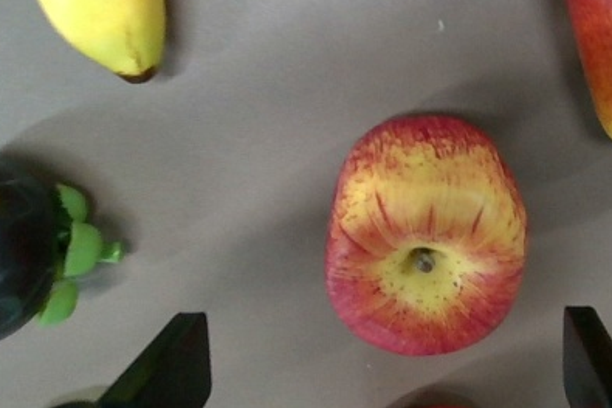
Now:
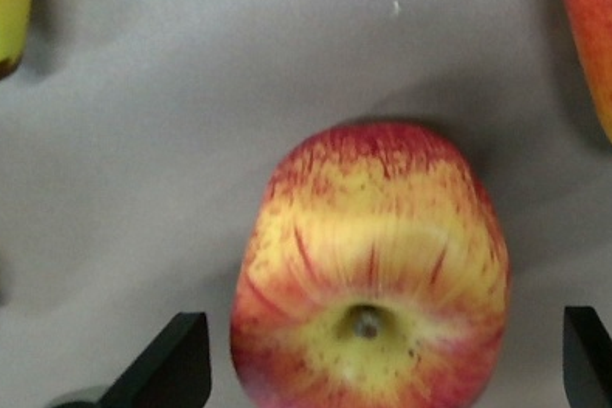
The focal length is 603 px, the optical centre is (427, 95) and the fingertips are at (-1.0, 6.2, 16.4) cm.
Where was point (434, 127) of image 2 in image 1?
[470, 119]
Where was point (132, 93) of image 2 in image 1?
[236, 90]
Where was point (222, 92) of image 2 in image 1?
[305, 90]
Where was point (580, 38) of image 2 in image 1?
[583, 55]
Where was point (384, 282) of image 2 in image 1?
[439, 231]
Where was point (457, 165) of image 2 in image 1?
[489, 149]
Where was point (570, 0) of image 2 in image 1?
[576, 27]
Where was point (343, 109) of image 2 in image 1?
[398, 103]
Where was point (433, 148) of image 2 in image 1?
[470, 136]
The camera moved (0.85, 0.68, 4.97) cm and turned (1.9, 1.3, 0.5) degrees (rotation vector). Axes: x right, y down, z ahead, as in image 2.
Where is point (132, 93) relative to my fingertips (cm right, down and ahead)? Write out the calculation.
Match in image 1: (236, 90)
Lens distortion: small
Without the rotation = (236, 90) rotated by (-1.9, -1.3, -0.5) degrees = (221, 112)
Disparity in x = 221 − 132 = 89 px
Pixels from centre = 221 − 427 = -206 px
Depth = (focal length × move right − pixels from centre × move ahead) / disparity = (603 × 0.85 − (-206) × 4.97) / 89 = (512.55 − (-1023.82)) / 89 = 1536.37 / 89 = 17.3 cm
Right of the camera = (x − centre x) × depth / focal length = (132 − 427) × 17.3 / 603 = -8.5 cm
Down from the camera = (y − centre y) × depth / focal length = (93 − 95) × 17.3 / 603 = -0.1 cm
From the fingertips = (right, down, depth) − fingertips = (-8.5, -0.1, 17.3) − (-1.0, 6.2, 16.4) = (-7.5, -6.3, 0.9) cm
Between the fingers? no
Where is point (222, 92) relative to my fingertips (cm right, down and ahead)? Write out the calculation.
Match in image 1: (305, 90)
Lens distortion: small
Without the rotation = (305, 90) rotated by (-1.9, -1.3, -0.5) degrees = (291, 111)
Disparity in x = 291 − 222 = 69 px
Pixels from centre = 291 − 427 = -136 px
Depth = (focal length × move right − pixels from centre × move ahead) / disparity = (603 × 0.85 − (-136) × 4.97) / 69 = (512.55 − (-675.92)) / 69 = 1188.47 / 69 = 17.2 cm
Right of the camera = (x − centre x) × depth / focal length = (222 − 427) × 17.2 / 603 = -5.8 cm
Down from the camera = (y − centre y) × depth / focal length = (92 − 95) × 17.2 / 603 = -0.1 cm
From the fingertips = (right, down, depth) − fingertips = (-5.8, -0.1, 17.2) − (-1.0, 6.2, 16.4) = (-4.8, -6.3, 0.8) cm
Between the fingers? no
